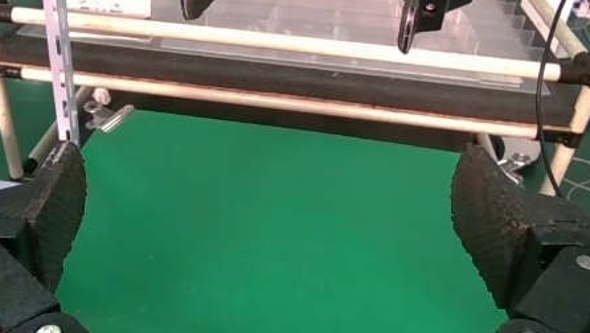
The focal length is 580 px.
Q: How far away does point [422, 259] sit from the point where this was shot?
A: ~67.7 cm
Q: Work out whether point [17, 209] or point [320, 271] is the more distant one.
A: point [320, 271]
Q: Checking: how far is point [17, 209] from point [535, 205]?
A: ~11.4 cm
